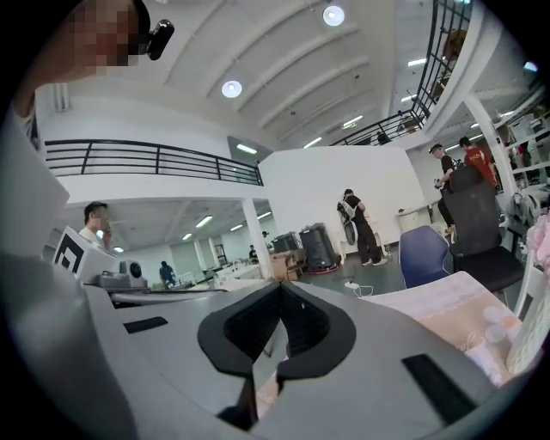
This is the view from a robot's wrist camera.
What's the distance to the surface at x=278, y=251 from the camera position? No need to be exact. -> about 3.0 meters
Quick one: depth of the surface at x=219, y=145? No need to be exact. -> about 3.2 meters
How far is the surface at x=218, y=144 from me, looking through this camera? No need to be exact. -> about 3.2 meters
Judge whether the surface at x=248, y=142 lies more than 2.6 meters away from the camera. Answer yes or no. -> yes
